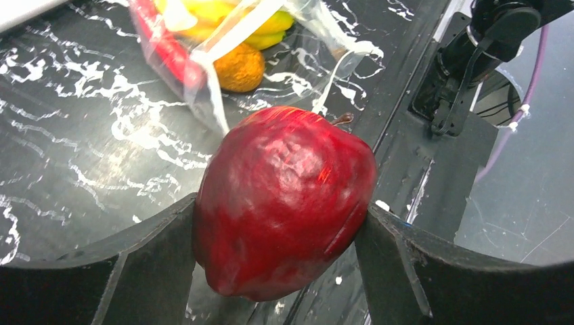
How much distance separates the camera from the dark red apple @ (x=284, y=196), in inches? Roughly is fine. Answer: 4 in
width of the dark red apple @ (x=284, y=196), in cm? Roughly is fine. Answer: 7 cm
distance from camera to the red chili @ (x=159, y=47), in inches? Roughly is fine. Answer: 12 in
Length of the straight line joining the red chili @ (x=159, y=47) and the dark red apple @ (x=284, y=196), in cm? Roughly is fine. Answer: 26 cm
